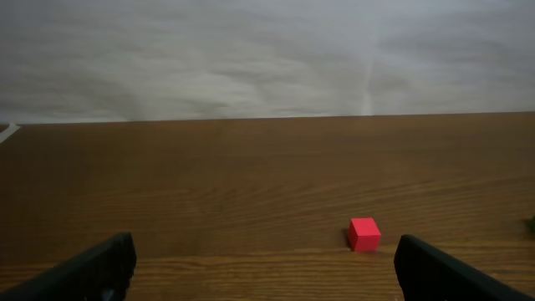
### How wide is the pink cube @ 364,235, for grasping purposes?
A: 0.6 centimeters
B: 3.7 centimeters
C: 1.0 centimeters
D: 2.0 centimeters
B

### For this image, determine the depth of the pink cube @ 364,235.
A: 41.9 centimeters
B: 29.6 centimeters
B

